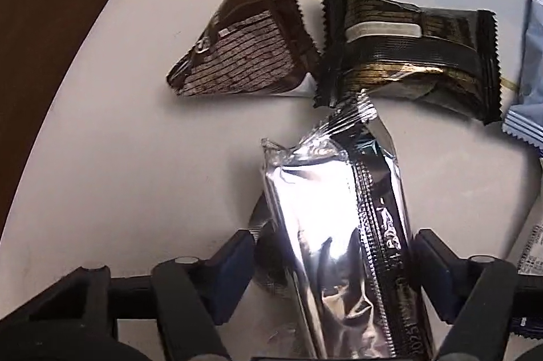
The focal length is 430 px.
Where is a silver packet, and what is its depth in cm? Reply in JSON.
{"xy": [334, 191], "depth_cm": 13.4}
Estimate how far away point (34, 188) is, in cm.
17.3
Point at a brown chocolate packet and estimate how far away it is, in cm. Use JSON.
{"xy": [255, 44], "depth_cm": 15.4}
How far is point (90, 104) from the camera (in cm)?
18.3
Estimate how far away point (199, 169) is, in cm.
17.7
